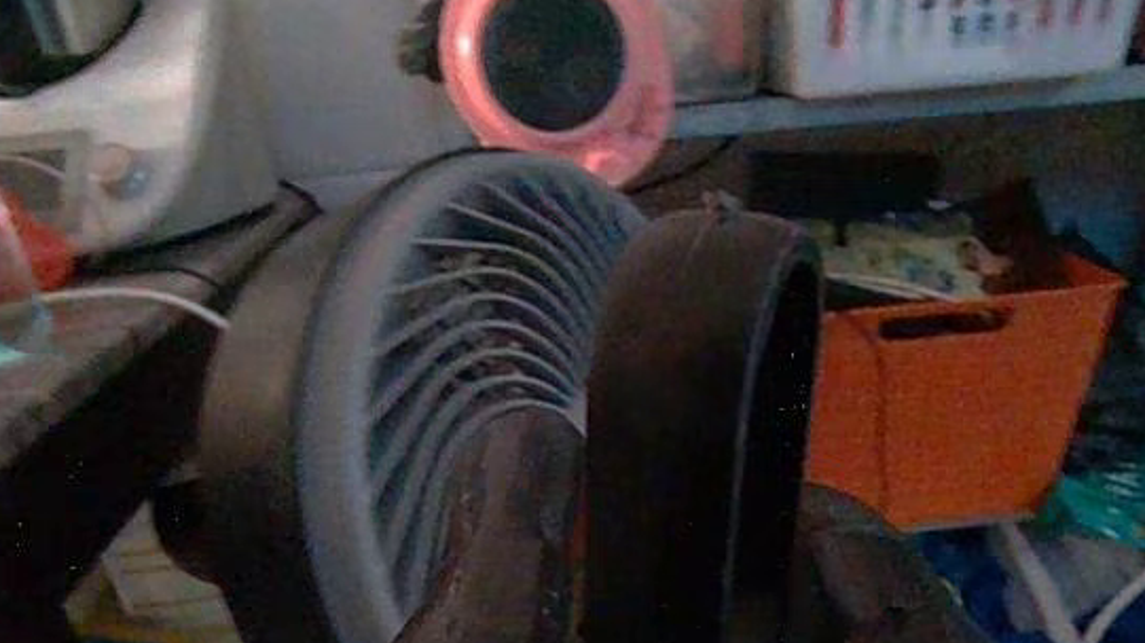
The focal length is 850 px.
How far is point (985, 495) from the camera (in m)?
0.68
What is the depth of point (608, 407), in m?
0.06
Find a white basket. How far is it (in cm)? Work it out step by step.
Pixel: (892, 20)
Edges: (777, 22), (1133, 22)
Size in the image = 1133 - 777 = 356 px
Actual size ~ 21.9 cm
Distance from the camera = focal length * actual size / size in the image = 850 * 21.9 / 356 = 52.3 cm
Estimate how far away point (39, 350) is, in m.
0.45
